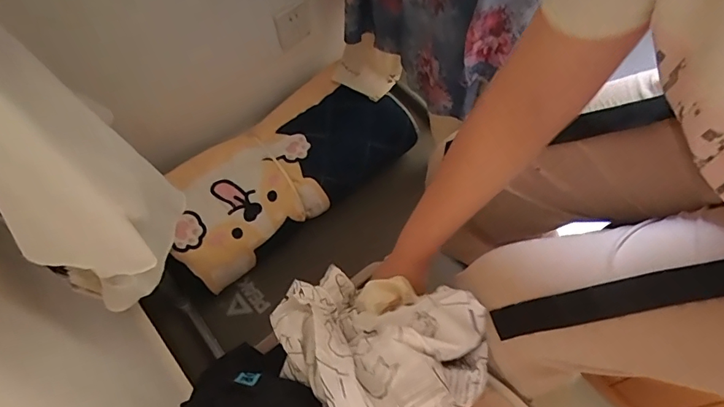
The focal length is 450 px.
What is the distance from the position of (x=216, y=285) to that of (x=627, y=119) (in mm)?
754

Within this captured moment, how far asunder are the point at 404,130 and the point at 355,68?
0.593 feet

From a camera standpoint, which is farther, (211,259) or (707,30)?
(211,259)

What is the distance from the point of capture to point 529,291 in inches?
17.62

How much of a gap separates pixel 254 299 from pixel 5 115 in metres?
0.76

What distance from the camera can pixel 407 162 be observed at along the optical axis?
1.08 meters

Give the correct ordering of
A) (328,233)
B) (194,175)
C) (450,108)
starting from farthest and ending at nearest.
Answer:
(328,233)
(194,175)
(450,108)

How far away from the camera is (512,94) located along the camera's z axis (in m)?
0.40

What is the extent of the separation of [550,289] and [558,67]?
208mm

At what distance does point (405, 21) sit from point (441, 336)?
2.019ft

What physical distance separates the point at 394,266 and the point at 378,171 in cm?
52.8

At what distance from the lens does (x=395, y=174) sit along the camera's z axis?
3.539 feet

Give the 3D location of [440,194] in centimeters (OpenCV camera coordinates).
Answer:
(8.6, -1.0, 49.1)

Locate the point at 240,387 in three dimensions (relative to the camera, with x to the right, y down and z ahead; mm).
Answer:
(-125, 189, 458)

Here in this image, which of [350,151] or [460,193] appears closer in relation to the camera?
[460,193]

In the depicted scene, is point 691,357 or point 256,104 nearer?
point 691,357

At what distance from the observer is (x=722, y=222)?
0.41 m

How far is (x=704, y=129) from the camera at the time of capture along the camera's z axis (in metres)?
0.29

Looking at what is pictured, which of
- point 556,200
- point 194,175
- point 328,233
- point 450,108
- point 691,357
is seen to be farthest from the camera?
point 328,233

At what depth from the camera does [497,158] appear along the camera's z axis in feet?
1.44

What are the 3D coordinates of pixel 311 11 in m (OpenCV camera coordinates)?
(-0.110, -0.418, 0.978)

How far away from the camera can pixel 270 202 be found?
36.00 inches

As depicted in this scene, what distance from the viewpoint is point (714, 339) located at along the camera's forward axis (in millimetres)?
376
